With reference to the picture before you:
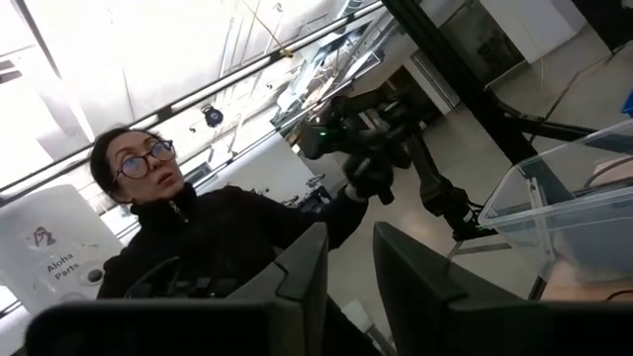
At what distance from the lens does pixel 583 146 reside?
0.518m

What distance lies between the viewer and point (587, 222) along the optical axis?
397mm

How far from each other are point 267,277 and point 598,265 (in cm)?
55.5

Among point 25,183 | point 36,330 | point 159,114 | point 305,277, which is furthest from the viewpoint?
point 159,114

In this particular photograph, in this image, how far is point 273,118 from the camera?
209.35 inches

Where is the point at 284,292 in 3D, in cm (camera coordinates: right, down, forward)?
(-0.6, 2.1, 6.0)

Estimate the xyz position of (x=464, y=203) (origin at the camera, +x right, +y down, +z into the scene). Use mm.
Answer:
(376, 59, 811)

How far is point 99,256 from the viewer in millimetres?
2240

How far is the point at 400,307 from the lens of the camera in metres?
0.081

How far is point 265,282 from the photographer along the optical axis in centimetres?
6.5

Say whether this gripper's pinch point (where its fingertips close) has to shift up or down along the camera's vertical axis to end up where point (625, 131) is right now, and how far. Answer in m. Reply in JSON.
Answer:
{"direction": "up", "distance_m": 0.091}

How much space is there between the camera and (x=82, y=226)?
88.44 inches

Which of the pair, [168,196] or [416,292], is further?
[168,196]

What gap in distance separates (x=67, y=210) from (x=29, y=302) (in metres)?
0.610

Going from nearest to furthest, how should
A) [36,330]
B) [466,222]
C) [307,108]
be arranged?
1. [36,330]
2. [466,222]
3. [307,108]

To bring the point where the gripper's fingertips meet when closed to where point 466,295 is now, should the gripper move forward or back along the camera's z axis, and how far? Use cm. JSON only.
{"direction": "back", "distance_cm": 5.1}

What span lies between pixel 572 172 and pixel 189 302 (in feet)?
2.299

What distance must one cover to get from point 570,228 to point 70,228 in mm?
2738

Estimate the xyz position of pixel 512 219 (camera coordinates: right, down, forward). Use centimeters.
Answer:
(28.6, 5.7, 46.1)

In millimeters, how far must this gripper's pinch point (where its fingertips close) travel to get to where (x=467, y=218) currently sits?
813

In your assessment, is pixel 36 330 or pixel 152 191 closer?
pixel 36 330

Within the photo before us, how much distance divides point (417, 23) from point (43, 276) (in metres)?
2.642

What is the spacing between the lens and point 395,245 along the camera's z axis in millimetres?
85

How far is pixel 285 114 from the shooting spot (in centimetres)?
532.8

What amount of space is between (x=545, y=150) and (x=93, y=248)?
8.698 feet

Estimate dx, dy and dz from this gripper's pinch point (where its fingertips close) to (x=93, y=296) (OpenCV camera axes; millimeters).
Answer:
(-1539, 774, 2044)

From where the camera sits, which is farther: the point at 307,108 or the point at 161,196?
the point at 307,108
